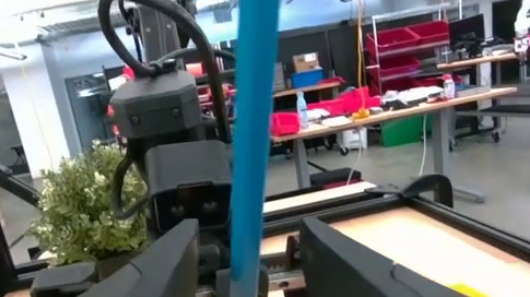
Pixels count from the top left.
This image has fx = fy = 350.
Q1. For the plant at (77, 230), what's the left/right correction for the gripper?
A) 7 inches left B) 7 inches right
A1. A

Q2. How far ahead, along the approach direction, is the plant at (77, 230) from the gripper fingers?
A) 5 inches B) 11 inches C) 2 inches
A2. B

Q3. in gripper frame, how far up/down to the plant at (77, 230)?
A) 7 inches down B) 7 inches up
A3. A

